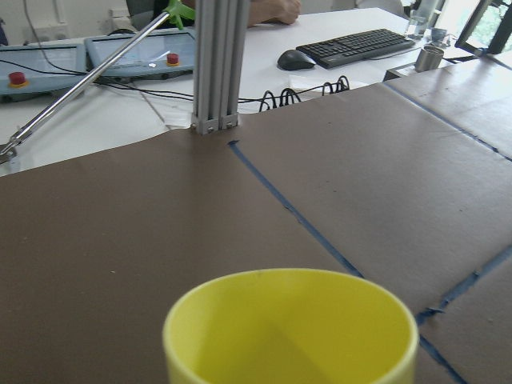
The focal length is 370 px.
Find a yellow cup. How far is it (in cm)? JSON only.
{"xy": [299, 326], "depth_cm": 14.6}
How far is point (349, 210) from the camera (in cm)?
46.9
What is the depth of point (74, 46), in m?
0.913
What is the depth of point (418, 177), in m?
0.538
